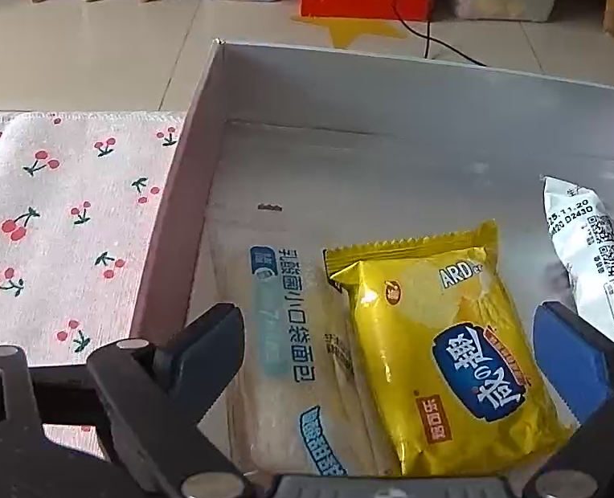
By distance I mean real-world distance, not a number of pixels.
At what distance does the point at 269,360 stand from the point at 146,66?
749 mm

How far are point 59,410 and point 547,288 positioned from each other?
18.5 centimetres

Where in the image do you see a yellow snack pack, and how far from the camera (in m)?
(450,351), 0.172 m

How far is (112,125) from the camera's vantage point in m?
0.262

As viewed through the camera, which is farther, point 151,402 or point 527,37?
point 527,37

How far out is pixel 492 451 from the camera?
0.509 feet

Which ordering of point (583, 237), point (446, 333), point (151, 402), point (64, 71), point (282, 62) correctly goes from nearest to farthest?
point (151, 402) < point (446, 333) < point (583, 237) < point (282, 62) < point (64, 71)

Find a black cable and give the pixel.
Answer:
(427, 34)

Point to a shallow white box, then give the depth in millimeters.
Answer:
(458, 118), 255 millimeters

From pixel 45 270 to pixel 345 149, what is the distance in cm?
13.5

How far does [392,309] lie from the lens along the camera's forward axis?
0.181 metres

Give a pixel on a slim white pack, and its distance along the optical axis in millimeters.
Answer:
(595, 255), 193 millimeters

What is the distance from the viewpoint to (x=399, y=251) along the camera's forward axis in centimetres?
19.4

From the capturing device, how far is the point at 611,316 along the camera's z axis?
17.8 cm

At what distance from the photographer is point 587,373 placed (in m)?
0.102

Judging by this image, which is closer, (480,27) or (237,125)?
(237,125)

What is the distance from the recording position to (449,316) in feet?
0.589

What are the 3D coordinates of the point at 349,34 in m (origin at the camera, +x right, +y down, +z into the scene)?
(0.063, -0.332, 0.886)

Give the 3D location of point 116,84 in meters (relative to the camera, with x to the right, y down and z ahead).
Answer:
(-0.272, -0.222, 0.793)

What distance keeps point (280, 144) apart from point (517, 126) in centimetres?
10.7

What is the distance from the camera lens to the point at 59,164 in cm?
24.5
